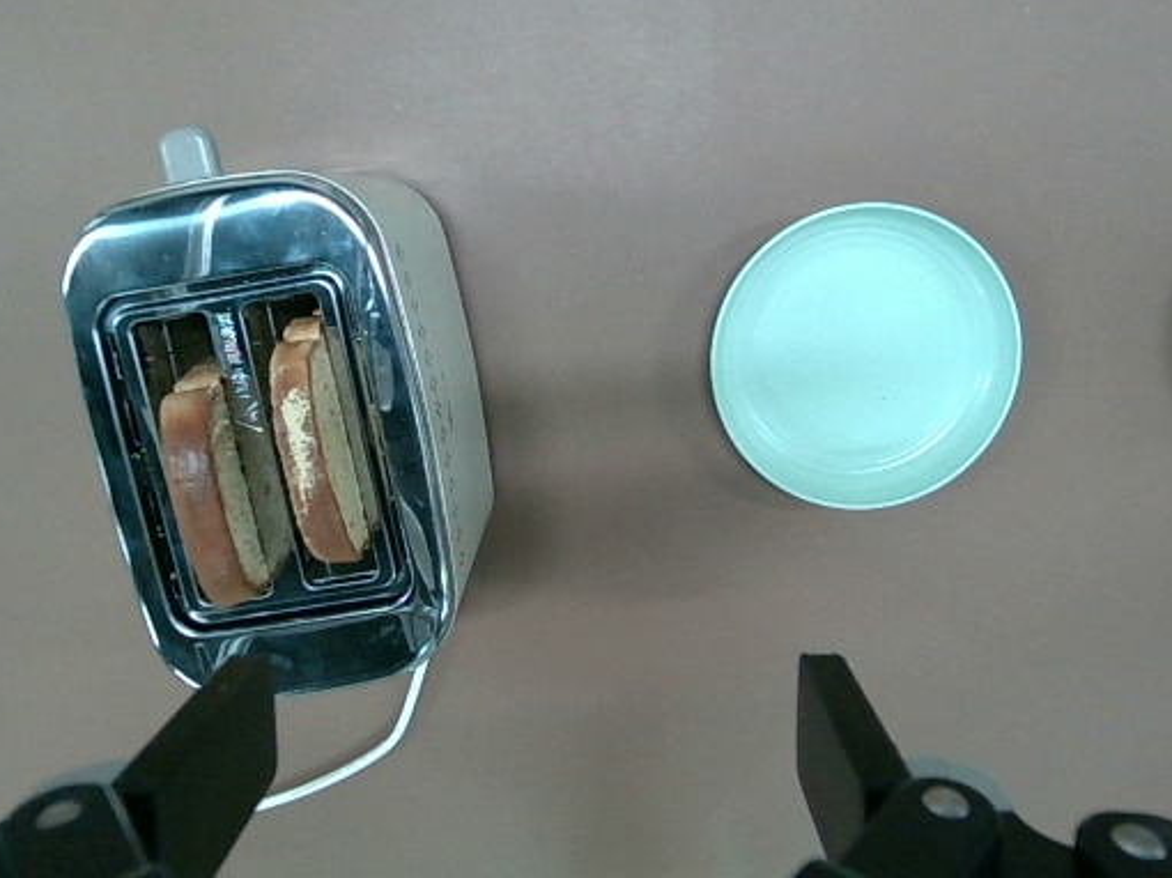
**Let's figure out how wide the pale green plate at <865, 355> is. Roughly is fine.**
20 cm

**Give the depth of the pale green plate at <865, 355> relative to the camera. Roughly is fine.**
58 cm

